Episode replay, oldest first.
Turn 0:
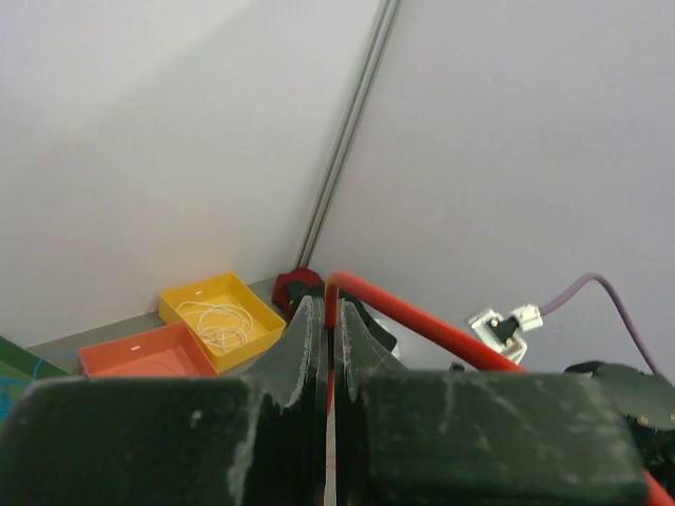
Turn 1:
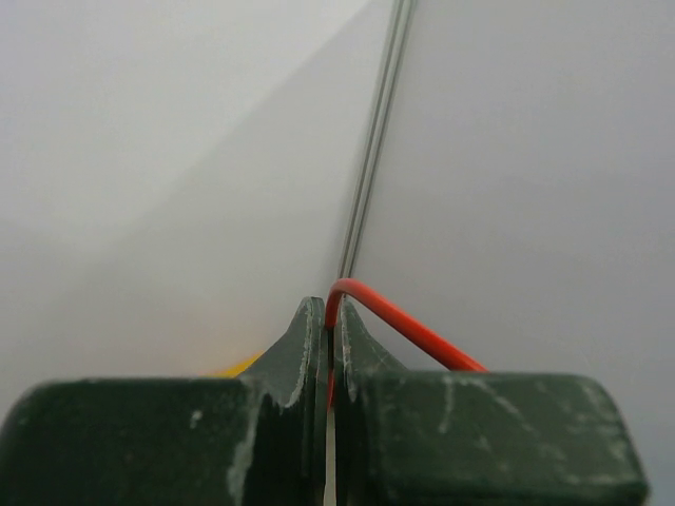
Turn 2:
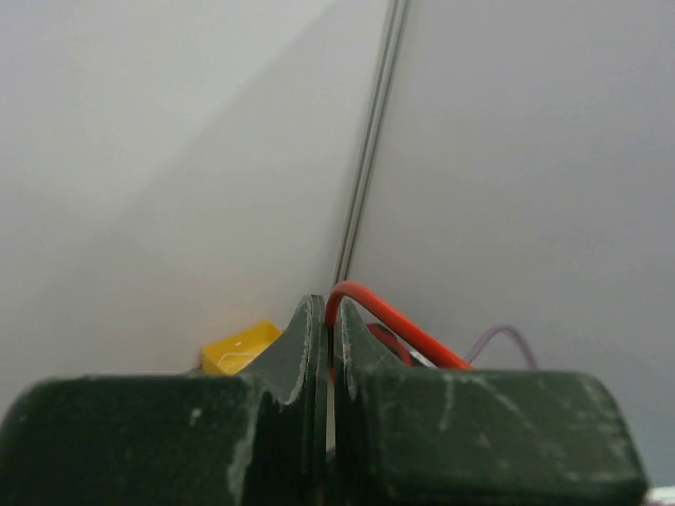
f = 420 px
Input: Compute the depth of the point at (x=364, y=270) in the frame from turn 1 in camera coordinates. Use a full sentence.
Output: The point at (x=364, y=270) in the frame from turn 1 lies at roughly 101.6 centimeters from the camera.
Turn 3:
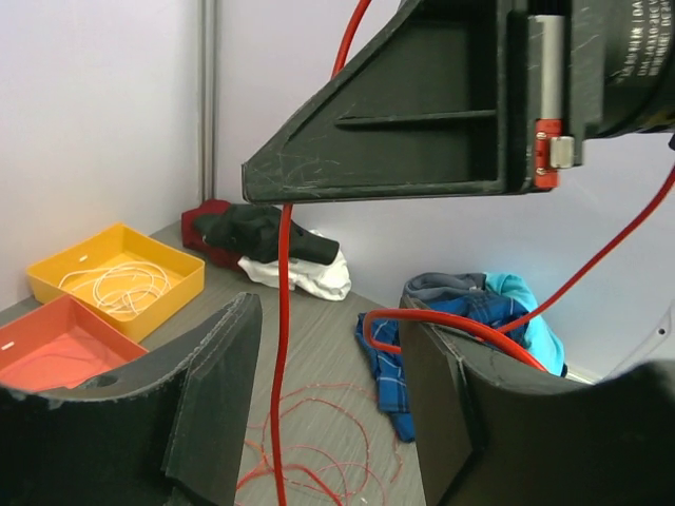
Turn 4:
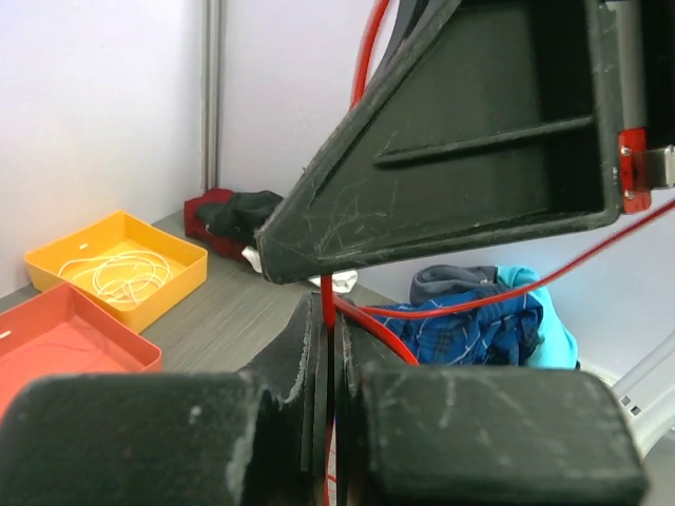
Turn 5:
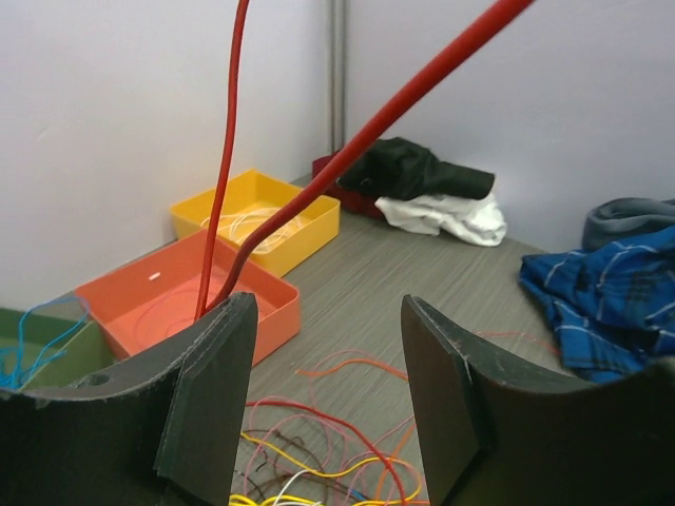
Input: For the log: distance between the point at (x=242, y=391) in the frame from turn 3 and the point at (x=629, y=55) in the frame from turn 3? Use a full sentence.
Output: The point at (x=242, y=391) in the frame from turn 3 and the point at (x=629, y=55) in the frame from turn 3 are 15.8 centimeters apart.
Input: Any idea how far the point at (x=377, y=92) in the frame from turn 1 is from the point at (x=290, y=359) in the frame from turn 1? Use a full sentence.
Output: In the real scene, the point at (x=377, y=92) in the frame from turn 1 and the point at (x=290, y=359) in the frame from turn 1 are separated by 88.1 centimeters, point to point.
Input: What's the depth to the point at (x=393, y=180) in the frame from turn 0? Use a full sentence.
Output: The distance between the camera and the point at (x=393, y=180) in the frame from turn 0 comes out to 90.8 centimeters.
